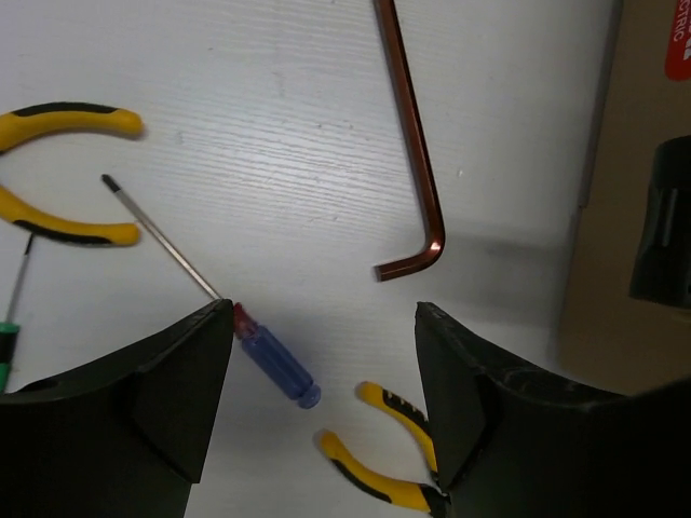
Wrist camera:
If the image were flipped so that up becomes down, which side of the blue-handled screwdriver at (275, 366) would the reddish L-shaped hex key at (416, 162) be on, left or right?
Right
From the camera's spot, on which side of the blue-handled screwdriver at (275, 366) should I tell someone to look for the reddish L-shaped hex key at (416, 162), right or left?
Right
